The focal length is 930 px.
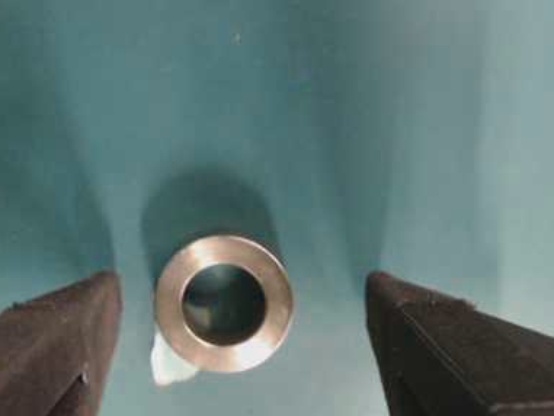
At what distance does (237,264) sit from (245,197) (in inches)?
0.47

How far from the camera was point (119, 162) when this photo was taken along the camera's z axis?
15.9 cm

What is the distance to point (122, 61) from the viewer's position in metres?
0.157

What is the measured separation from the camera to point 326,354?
165 millimetres

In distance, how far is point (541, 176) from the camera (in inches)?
6.43

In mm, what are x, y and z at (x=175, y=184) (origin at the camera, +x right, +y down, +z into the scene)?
(-18, -4, 160)

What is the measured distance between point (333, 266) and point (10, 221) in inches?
2.23

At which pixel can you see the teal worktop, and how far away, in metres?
(550, 80), 0.161 metres

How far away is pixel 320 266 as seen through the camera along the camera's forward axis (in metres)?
0.163

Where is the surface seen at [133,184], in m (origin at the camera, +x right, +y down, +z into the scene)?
(-0.025, -0.004, 0.160)

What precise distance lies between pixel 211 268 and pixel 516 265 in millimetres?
54

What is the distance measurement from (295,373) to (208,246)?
2.9cm

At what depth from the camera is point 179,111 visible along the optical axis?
159mm

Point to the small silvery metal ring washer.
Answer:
(226, 303)

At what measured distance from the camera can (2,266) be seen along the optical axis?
16.0 cm

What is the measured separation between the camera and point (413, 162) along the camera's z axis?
0.531 ft
